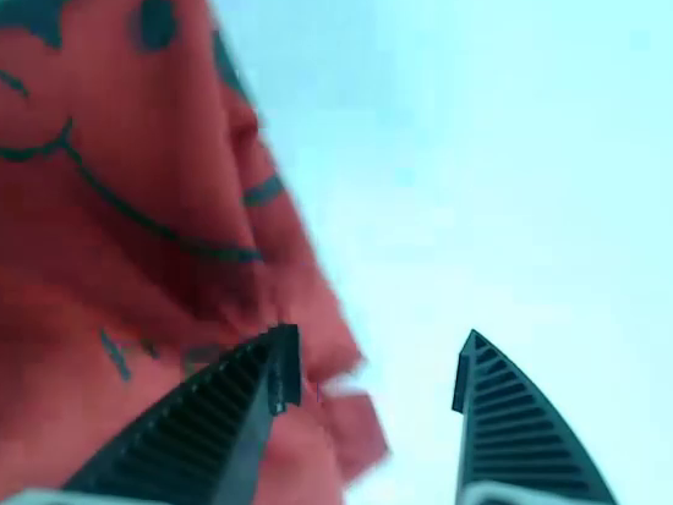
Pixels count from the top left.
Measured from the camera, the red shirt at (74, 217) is 140 mm away.
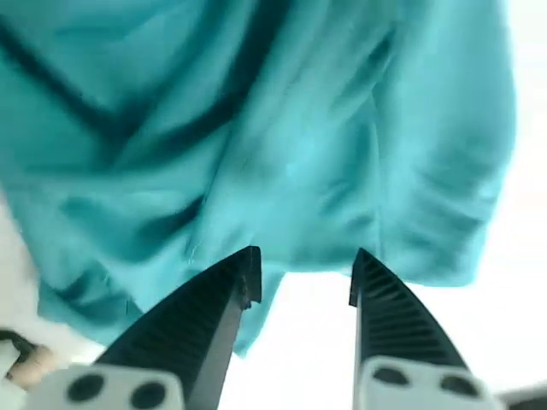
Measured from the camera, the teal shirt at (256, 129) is 146 mm away.
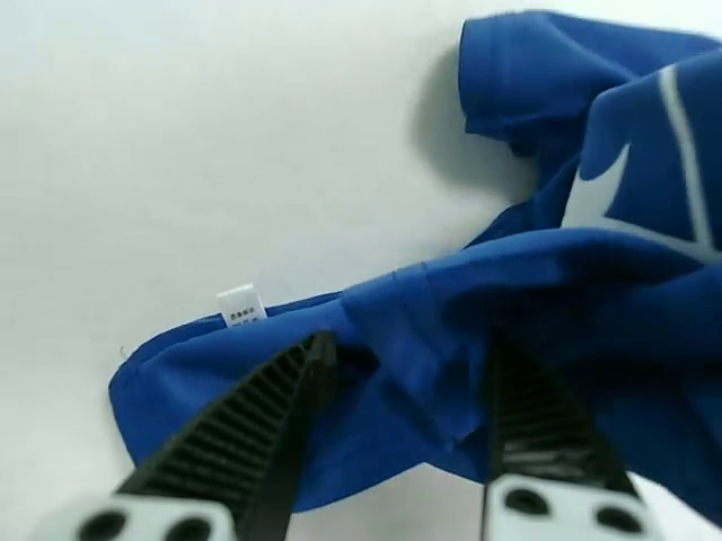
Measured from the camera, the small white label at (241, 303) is 205 mm away.
